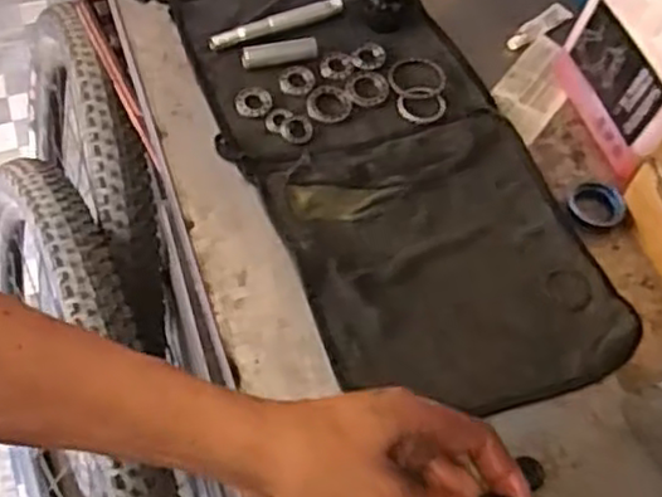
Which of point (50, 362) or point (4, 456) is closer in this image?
point (50, 362)

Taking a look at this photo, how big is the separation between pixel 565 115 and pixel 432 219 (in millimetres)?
158

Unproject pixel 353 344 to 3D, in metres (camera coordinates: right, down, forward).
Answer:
(0.013, 0.065, 0.604)

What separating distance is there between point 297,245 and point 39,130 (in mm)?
868

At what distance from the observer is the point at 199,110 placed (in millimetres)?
681

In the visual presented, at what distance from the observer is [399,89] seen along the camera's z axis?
2.335 ft

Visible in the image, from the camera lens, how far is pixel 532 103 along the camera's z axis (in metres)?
0.724

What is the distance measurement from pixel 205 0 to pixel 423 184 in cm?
26.2

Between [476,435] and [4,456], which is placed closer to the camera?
[476,435]

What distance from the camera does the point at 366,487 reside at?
0.417 meters

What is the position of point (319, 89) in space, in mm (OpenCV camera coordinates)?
(-11, -137, 700)

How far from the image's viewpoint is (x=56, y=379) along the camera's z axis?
1.323 feet

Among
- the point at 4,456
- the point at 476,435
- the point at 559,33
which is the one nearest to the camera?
the point at 476,435

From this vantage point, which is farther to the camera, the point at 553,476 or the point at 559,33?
the point at 559,33

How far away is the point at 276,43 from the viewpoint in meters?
0.707

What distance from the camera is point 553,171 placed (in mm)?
704

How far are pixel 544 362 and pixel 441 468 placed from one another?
177mm

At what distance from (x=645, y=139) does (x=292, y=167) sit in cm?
26.1

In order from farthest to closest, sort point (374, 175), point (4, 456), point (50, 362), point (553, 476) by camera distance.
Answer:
point (4, 456)
point (374, 175)
point (553, 476)
point (50, 362)

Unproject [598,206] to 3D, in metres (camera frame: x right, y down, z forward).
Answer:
(0.205, -0.036, 0.684)

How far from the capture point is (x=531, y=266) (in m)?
0.655

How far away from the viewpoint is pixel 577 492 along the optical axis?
59.6 cm

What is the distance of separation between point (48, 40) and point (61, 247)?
0.410 meters
